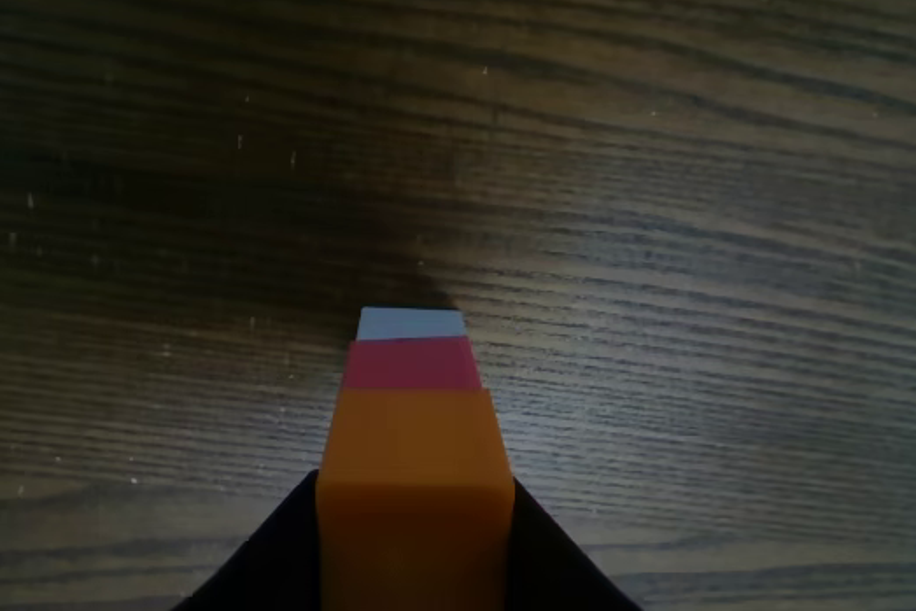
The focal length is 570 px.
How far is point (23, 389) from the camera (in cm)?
15.2
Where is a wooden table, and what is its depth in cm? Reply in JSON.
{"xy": [732, 244], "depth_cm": 14.5}
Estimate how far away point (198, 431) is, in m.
0.156
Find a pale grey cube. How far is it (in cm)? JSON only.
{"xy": [414, 324], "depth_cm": 13.6}
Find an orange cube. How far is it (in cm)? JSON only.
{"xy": [414, 452], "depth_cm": 8.4}
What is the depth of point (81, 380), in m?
0.151
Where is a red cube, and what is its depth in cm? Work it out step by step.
Pixel: (412, 363)
Opposite edges: (351, 347), (472, 349)
Apparent size = √((472 − 351)² + (349 − 347)²) = 121 px
Actual size ≈ 2.6 cm
Distance = focal length × actual size ÷ apparent size = 570 × 2.6 ÷ 121 = 12.2 cm
